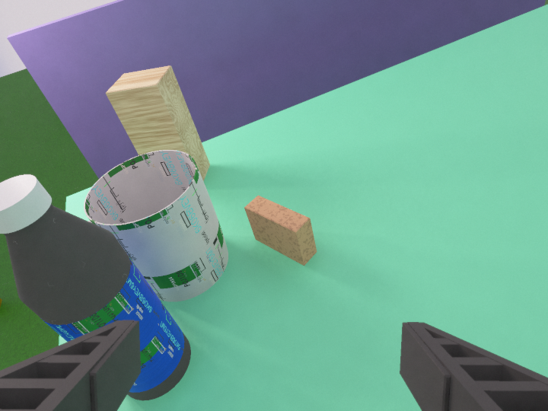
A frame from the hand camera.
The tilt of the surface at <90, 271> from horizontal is 65°.
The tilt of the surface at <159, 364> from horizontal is 90°.
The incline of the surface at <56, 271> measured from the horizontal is 65°.
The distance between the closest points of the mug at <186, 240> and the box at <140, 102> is 7.5 centimeters.
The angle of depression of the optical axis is 41°.
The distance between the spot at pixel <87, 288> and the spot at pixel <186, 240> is 10.5 centimeters.
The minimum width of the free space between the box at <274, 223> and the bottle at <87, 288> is 11.1 centimeters.
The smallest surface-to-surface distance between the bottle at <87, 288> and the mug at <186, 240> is 2.2 centimeters.
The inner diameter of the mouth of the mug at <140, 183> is 9.3 centimeters.
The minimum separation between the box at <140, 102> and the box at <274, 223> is 12.3 centimeters.
